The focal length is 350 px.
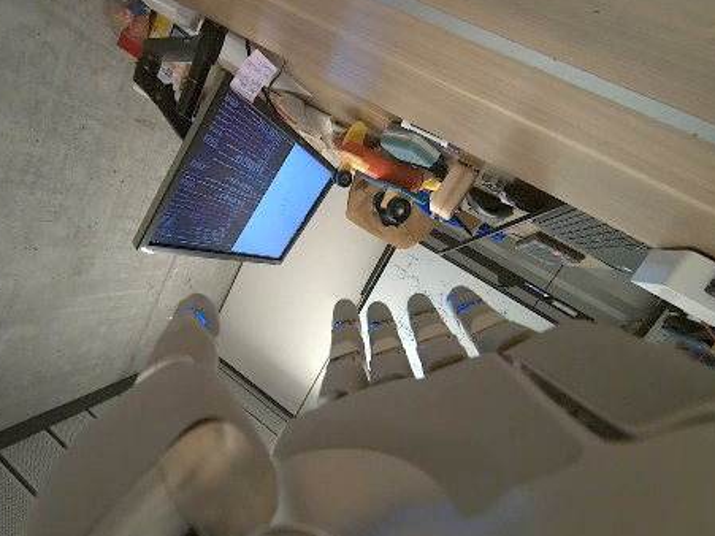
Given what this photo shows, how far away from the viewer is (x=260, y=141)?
807mm

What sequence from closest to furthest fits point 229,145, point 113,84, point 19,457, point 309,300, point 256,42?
point 256,42 < point 229,145 < point 113,84 < point 19,457 < point 309,300

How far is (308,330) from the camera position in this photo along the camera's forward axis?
7.773ft

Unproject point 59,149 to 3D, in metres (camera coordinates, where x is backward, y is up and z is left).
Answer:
(-0.971, 0.332, 0.906)

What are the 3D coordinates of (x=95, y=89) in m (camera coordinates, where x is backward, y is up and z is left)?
(-1.001, 0.501, 0.799)

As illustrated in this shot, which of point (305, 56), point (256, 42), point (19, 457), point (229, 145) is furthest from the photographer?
point (19, 457)

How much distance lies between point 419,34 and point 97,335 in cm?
174.5

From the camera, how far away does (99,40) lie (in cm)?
95.3

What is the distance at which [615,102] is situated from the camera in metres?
0.277

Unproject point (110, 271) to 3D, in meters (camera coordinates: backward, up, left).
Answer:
(-1.359, -0.014, 1.050)

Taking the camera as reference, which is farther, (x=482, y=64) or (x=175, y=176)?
(x=175, y=176)

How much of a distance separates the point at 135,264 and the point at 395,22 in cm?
156.9

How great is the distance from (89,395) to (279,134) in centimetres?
163.1

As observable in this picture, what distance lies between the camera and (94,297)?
1341mm

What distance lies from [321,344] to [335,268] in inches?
19.10

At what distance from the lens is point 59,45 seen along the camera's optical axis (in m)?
0.865

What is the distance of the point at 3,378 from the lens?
1098mm

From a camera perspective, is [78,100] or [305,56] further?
[78,100]

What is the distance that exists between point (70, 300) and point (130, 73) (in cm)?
81.3

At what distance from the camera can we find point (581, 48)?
247 millimetres

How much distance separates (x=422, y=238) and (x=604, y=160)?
5.425 feet

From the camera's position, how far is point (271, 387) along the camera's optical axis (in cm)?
241.9

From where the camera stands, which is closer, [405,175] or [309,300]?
[405,175]
